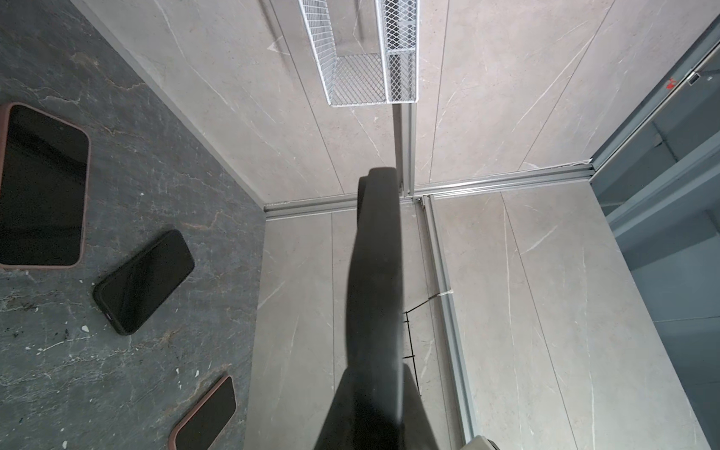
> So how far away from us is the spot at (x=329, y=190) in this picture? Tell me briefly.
Measured from the camera, the spot at (x=329, y=190) is 82.7 centimeters away.
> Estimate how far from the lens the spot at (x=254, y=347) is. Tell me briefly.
The spot at (x=254, y=347) is at a depth of 75.3 centimeters.
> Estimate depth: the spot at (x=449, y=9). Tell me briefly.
The estimated depth of the spot at (x=449, y=9) from the camera is 42.0 centimeters.
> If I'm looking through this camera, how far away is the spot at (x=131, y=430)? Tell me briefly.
The spot at (x=131, y=430) is at a depth of 38.1 centimeters.
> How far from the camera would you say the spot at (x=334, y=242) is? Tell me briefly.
From where the picture was taken, the spot at (x=334, y=242) is about 84.0 centimeters away.
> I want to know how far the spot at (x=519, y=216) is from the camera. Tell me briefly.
The camera is separated from the spot at (x=519, y=216) by 77.1 centimeters.
